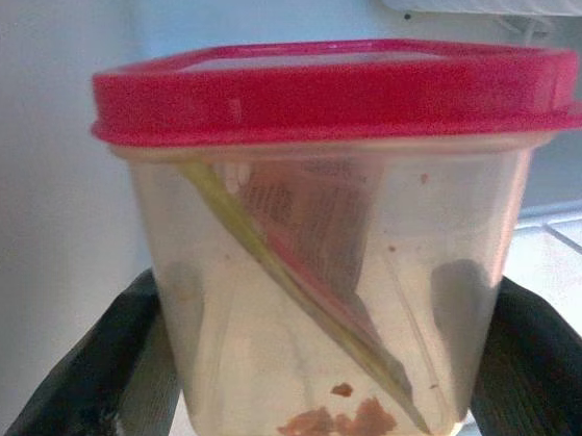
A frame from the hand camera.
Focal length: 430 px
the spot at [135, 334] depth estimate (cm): 6.8
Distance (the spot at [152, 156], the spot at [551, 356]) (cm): 6.7
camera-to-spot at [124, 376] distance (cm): 6.2
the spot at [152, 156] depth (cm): 5.9
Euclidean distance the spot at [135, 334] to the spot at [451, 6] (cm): 21.0
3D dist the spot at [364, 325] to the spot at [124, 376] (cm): 4.1
